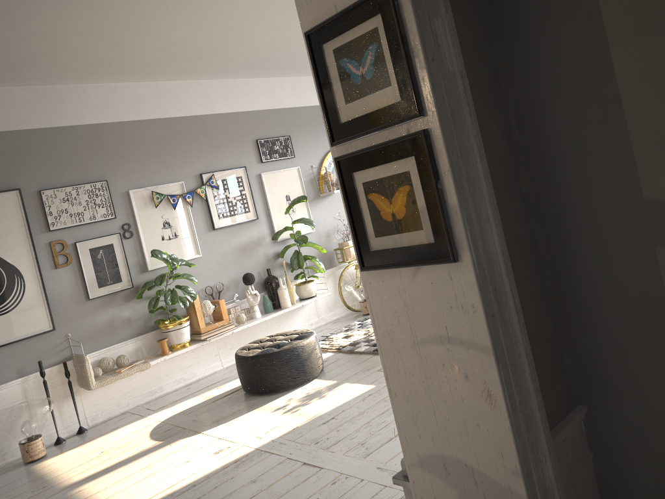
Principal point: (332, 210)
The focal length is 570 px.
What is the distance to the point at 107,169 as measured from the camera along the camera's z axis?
5.39 m

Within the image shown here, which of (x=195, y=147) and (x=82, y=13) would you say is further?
(x=195, y=147)

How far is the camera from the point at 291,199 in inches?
267

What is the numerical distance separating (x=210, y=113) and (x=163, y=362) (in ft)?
8.62

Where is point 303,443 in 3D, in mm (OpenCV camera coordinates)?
(-177, 1430, 3526)

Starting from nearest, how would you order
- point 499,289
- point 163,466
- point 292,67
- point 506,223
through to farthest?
point 499,289 → point 506,223 → point 163,466 → point 292,67

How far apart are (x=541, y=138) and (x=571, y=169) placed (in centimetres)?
13

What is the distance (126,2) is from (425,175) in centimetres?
307

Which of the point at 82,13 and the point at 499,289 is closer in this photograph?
the point at 499,289

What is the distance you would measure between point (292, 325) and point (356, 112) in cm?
516

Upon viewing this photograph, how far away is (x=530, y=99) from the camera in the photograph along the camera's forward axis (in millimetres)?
1756

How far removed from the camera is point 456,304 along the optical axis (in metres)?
1.55

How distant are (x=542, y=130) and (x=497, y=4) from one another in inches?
16.3

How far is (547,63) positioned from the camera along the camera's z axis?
5.57 ft

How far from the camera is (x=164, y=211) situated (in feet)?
18.7

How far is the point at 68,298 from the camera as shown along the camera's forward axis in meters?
5.00

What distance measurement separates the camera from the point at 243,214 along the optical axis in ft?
20.7

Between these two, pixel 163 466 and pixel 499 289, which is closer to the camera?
pixel 499 289

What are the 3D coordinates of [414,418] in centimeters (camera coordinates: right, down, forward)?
(25, 63, 174)

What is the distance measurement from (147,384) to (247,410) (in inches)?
56.8

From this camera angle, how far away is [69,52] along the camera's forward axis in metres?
4.46

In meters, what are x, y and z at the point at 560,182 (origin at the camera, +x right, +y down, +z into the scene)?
(0.69, -0.08, 1.74)

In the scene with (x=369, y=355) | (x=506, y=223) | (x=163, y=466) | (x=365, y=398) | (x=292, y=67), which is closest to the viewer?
(x=506, y=223)
